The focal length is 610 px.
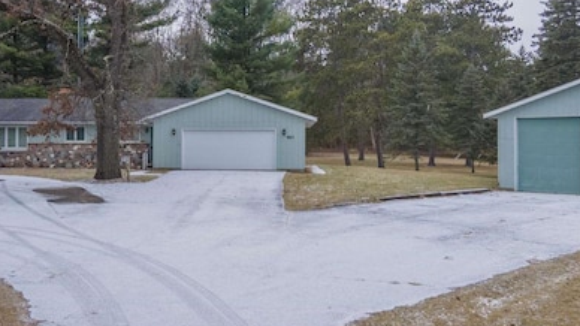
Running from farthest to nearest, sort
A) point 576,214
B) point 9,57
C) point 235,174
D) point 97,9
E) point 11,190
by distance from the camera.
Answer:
point 9,57
point 235,174
point 97,9
point 11,190
point 576,214

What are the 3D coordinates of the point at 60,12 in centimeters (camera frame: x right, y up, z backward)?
(-658, 432, -1694)

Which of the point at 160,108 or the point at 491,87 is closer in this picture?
the point at 160,108

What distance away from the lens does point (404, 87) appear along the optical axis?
3819 centimetres

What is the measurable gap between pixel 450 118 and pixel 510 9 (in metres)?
15.2

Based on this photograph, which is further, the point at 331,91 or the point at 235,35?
the point at 331,91

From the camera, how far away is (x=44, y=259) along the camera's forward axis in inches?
299

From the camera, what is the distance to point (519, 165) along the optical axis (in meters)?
19.3

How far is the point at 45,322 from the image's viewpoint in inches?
195

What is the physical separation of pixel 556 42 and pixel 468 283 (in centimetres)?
3215

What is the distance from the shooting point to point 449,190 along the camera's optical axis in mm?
17353

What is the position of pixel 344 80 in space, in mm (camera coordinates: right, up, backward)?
(3389, 5263, -39270)

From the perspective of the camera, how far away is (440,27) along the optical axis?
4932 cm

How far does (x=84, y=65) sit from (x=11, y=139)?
1150cm

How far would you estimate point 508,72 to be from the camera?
4409 centimetres

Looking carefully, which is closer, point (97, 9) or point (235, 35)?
point (97, 9)

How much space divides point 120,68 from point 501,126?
12.0m

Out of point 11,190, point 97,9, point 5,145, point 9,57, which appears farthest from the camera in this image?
point 9,57

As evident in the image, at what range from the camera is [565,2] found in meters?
37.4

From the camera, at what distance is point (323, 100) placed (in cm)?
4108

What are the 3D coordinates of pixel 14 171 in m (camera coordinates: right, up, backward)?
(-11.04, -0.34, -23.57)

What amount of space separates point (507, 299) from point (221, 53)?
28686 mm

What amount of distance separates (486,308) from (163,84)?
33.2m
